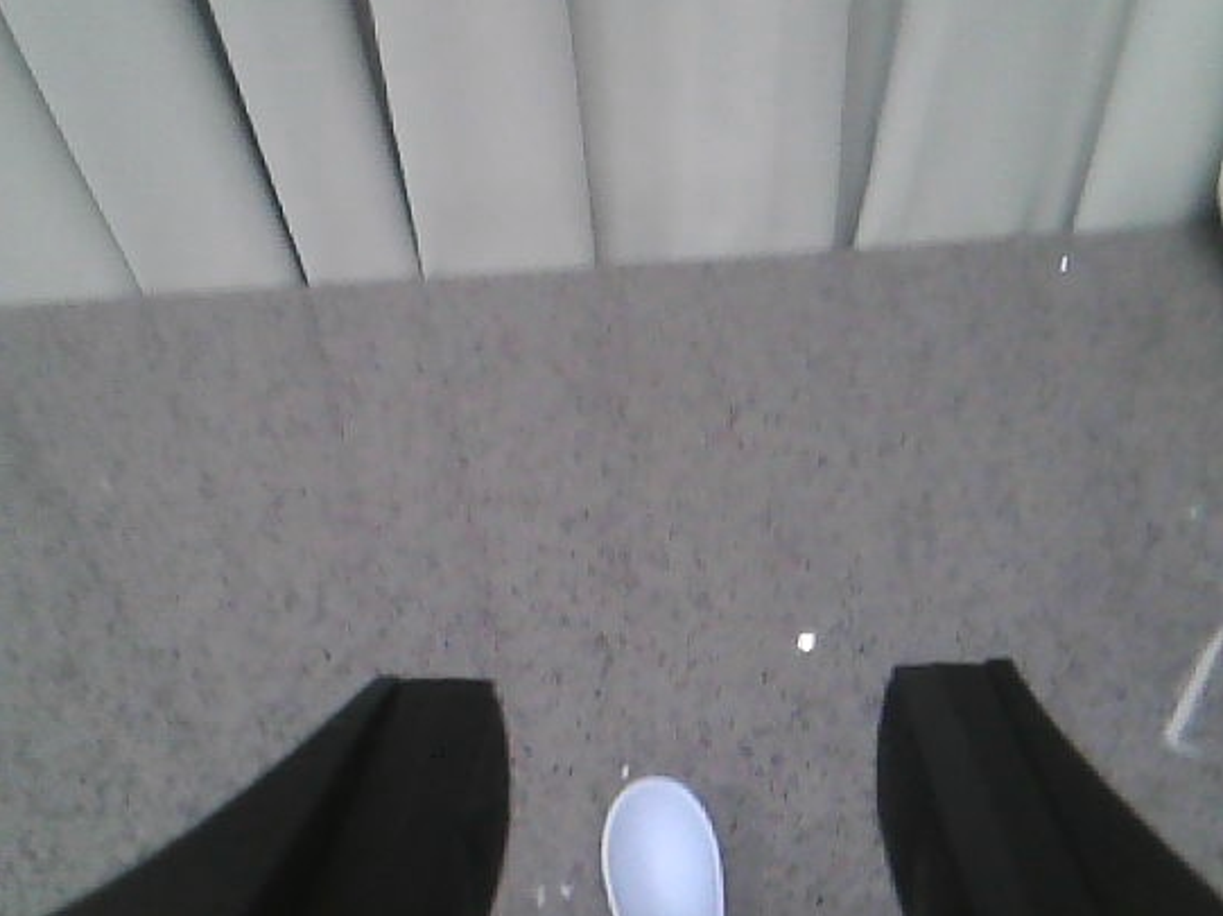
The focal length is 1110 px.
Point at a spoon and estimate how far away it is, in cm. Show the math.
Location: (661, 849)
Edges: (613, 911), (722, 911)
Size in pixels = 722 - 613 = 109 px
Real size ~ 3.3 cm
Distance = focal length * real size / size in pixels = 1110 * 3.3 / 109 = 33.6 cm
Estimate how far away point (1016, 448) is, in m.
0.506
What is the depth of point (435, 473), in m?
0.498
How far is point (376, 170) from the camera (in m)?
0.550
